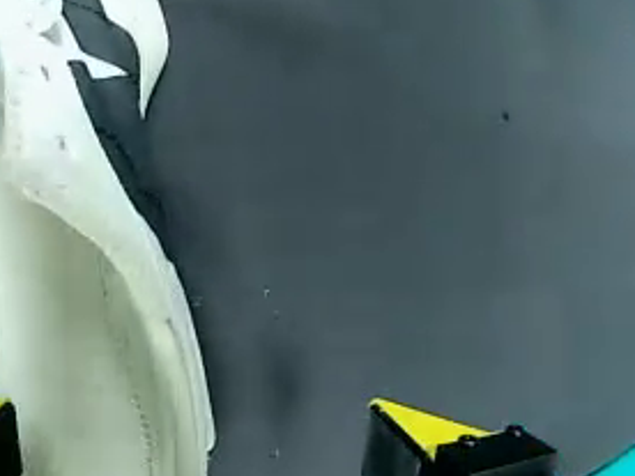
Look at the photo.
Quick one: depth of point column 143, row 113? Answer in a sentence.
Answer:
Point column 143, row 113 appears at a camera distance of 16.5 cm.
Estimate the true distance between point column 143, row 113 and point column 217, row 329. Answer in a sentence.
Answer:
Measured in 3D, the distance from point column 143, row 113 to point column 217, row 329 is 8.6 cm.
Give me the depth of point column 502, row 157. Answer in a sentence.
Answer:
Relative to the camera, point column 502, row 157 sits at a depth of 22.7 cm.
